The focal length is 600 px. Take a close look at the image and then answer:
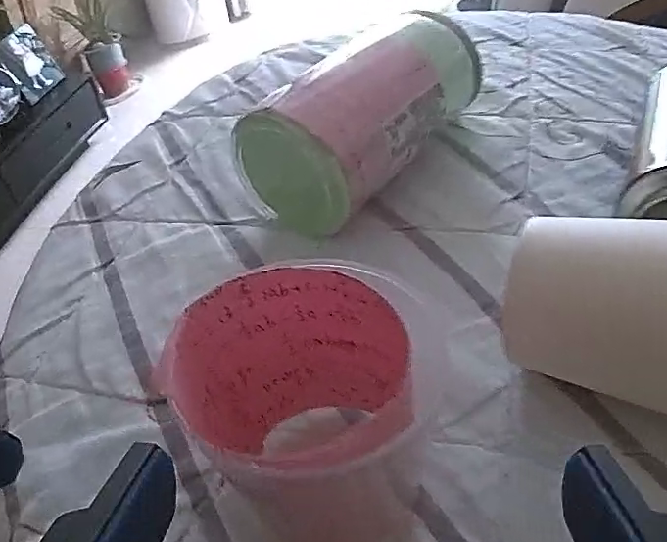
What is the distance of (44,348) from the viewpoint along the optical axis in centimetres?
25.1

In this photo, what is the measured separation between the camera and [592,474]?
0.097 meters

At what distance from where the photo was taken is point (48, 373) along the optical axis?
0.782ft

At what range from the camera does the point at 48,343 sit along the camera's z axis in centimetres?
25.2

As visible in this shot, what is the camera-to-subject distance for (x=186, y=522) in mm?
182

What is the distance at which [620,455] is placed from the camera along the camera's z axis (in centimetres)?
17.6

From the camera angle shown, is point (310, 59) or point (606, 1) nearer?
point (310, 59)

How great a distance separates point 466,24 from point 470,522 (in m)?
0.402

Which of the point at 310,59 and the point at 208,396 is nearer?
the point at 208,396

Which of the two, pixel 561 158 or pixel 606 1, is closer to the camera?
pixel 561 158

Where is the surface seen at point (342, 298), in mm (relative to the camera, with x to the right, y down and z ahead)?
(2, 8, 167)

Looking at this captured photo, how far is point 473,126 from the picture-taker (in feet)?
1.086

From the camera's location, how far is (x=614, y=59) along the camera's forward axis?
1.245 ft

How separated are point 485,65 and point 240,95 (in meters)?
0.169

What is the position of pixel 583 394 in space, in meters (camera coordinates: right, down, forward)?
(0.087, 0.043, 0.196)

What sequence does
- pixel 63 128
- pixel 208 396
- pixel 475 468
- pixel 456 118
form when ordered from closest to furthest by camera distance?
pixel 208 396, pixel 475 468, pixel 456 118, pixel 63 128

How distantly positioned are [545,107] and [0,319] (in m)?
1.429

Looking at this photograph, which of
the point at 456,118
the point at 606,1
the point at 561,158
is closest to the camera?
the point at 561,158

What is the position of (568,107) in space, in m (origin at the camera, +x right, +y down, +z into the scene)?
(0.141, -0.100, 0.337)

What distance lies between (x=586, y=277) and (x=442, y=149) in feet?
0.542

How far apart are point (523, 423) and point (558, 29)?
360 mm

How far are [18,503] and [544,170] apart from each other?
28.5 centimetres

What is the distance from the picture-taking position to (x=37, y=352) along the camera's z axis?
24.9 cm
